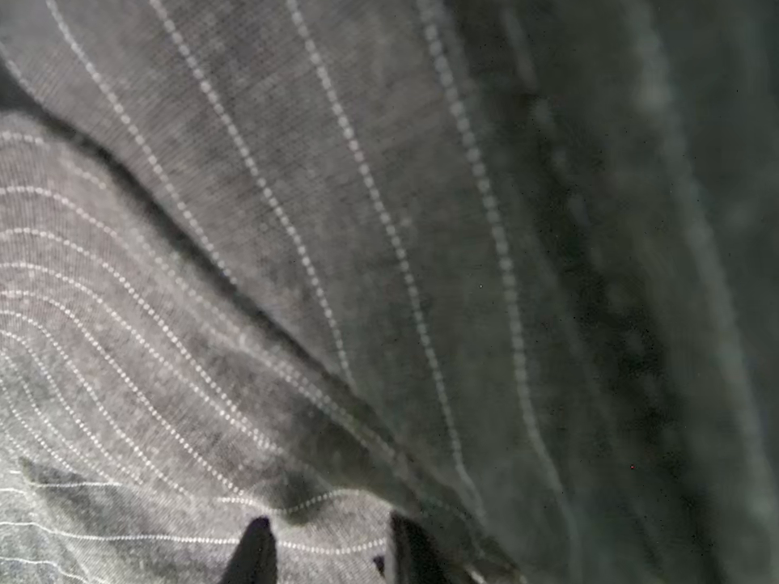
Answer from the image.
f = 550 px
Right now, the cloth @ column 666, row 52 is 0.086 m from the gripper tips.
